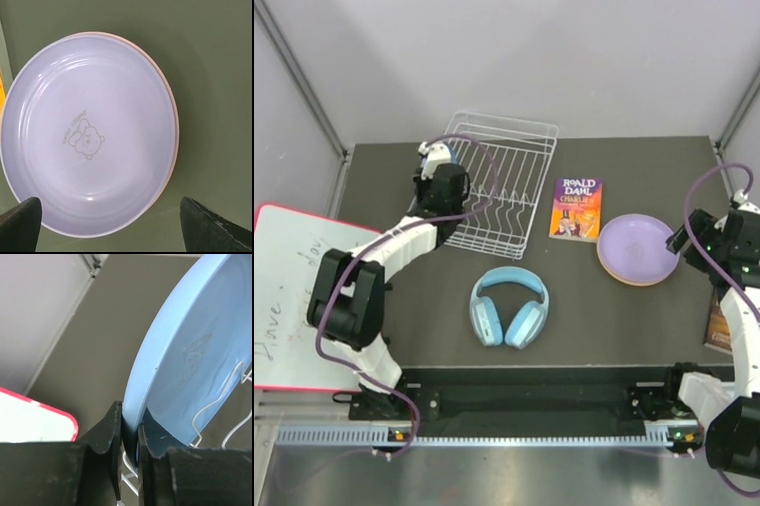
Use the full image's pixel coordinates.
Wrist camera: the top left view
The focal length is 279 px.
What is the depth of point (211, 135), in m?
0.269
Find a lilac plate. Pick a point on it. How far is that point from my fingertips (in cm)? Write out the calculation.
Where the fingertips would meet: at (110, 202), depth ~ 14.9 cm
Lilac plate: at (88, 133), depth ~ 30.5 cm
Forward = object depth - fingertip depth = 30.5 - 14.9 = 15.6 cm
Right of the fingertips ~ -2.8 cm
Down from the fingertips ~ -5.4 cm
Total distance = sqrt(forward**2 + right**2 + down**2) = sqrt(15.6**2 + (-2.8)**2 + (-5.4)**2) = 16.7 cm
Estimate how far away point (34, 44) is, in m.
0.339
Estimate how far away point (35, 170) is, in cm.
32.2
